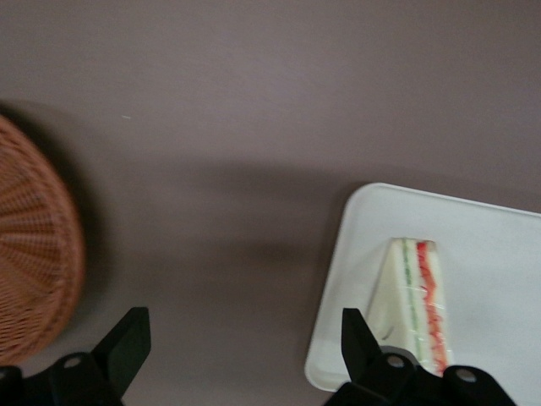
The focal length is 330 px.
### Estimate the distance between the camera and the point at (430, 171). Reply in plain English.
The camera is separated from the point at (430, 171) by 35.2 cm.

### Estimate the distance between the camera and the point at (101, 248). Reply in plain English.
The camera is separated from the point at (101, 248) by 36.4 cm.

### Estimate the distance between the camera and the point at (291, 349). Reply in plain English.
The camera is separated from the point at (291, 349) by 40.3 cm.

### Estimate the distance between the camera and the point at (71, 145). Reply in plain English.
The camera is separated from the point at (71, 145) by 33.7 cm.

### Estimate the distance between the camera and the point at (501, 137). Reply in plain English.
The camera is separated from the point at (501, 137) by 34.5 cm.

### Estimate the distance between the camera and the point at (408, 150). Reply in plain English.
The camera is separated from the point at (408, 150) by 34.6 cm.

